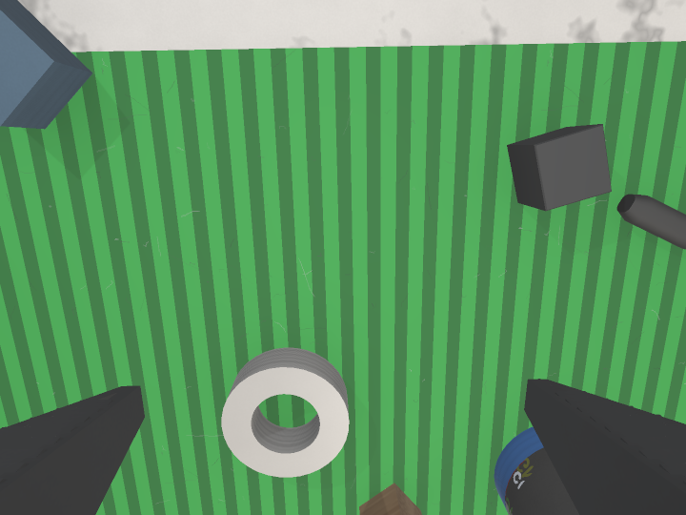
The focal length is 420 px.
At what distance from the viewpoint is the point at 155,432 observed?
0.216m

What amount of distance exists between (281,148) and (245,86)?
2.9 cm

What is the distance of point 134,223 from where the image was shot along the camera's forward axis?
0.188 meters

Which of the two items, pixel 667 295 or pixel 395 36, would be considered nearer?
pixel 395 36

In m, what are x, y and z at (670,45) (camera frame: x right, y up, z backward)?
(0.137, 0.089, -0.176)

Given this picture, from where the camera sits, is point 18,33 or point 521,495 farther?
point 521,495

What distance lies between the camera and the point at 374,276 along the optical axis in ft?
0.649

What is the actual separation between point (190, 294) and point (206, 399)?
0.056 m

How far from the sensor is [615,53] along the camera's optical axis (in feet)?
0.577

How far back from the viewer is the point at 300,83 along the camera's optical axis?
175mm

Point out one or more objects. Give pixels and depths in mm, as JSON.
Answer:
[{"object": "block", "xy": [560, 167], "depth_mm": 161}, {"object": "plug", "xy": [655, 217], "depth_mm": 181}]

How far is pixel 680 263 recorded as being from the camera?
20.1 centimetres

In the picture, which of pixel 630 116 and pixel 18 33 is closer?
pixel 18 33

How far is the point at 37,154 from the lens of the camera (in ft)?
0.589

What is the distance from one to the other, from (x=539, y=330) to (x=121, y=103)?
0.217m

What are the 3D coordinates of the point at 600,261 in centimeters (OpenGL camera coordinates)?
(12.2, -0.2, -19.9)

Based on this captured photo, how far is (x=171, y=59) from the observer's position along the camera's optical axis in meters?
0.172

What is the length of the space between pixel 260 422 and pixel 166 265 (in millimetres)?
89
